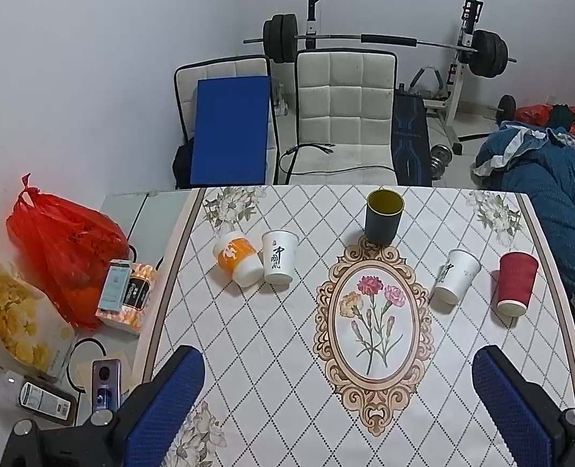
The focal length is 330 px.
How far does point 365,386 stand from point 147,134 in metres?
1.047

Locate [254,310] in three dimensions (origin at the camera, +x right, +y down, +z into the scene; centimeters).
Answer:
(-6.3, 14.0, 59.0)

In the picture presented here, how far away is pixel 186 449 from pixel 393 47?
92.53 inches

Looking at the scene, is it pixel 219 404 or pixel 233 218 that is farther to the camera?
pixel 233 218

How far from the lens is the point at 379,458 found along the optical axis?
40.0 cm

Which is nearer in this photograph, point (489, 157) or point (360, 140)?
point (360, 140)

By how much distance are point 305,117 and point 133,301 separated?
1.002 m

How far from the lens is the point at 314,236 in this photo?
68.0 cm

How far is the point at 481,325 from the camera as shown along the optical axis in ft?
1.669

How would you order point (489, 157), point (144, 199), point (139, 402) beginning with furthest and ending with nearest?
point (489, 157), point (144, 199), point (139, 402)

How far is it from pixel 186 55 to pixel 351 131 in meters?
0.802

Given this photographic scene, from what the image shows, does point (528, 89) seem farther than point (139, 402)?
Yes

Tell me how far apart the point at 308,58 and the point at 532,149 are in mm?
1235

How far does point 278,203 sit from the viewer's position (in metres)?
0.750

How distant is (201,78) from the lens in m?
1.176

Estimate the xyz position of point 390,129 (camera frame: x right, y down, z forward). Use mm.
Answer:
(416, -438, 1270)

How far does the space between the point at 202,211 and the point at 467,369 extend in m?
0.655

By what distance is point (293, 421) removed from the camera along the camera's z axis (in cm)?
45.6

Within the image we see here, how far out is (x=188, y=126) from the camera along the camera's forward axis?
131.3cm

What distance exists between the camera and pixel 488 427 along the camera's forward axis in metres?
0.392

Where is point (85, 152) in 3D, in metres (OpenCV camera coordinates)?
(-0.553, -0.220, 0.745)

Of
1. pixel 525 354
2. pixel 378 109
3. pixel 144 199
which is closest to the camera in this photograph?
pixel 525 354

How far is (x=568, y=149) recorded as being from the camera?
127.4 centimetres
